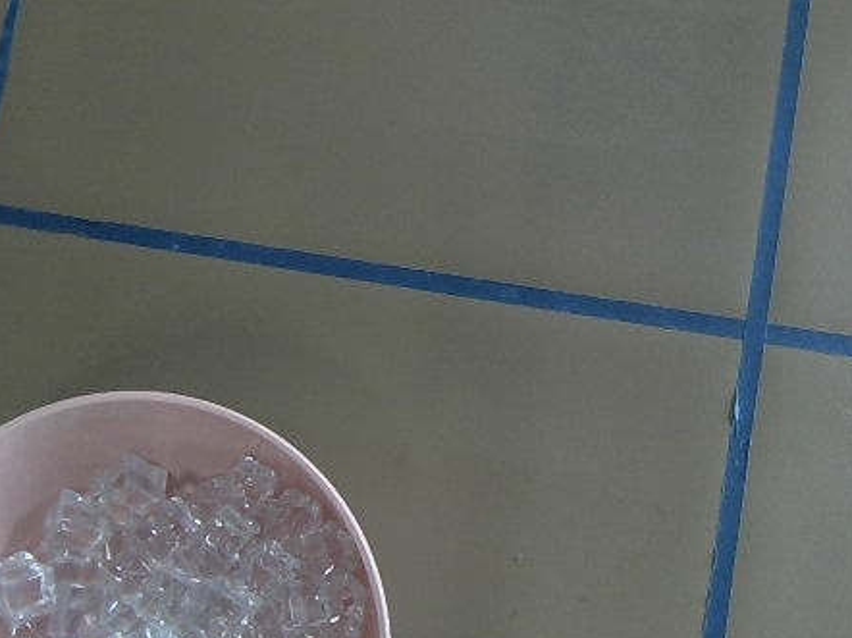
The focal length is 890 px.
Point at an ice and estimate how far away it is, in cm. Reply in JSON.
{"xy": [20, 588], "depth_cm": 38.0}
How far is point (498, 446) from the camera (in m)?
0.429
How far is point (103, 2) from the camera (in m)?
0.467
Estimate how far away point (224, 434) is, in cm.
36.7
